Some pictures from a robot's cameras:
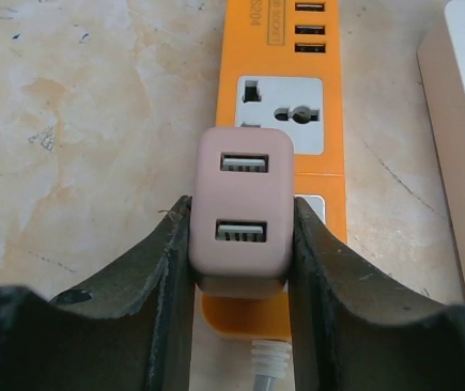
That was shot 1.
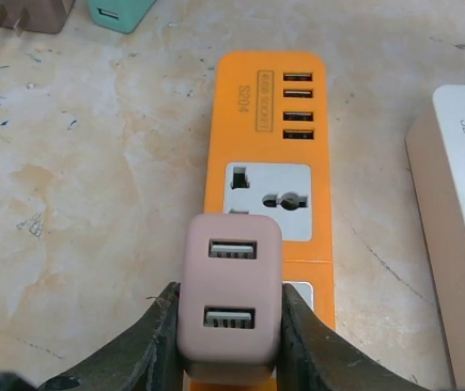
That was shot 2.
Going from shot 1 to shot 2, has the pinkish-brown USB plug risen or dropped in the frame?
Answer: dropped
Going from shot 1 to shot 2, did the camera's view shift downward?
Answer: no
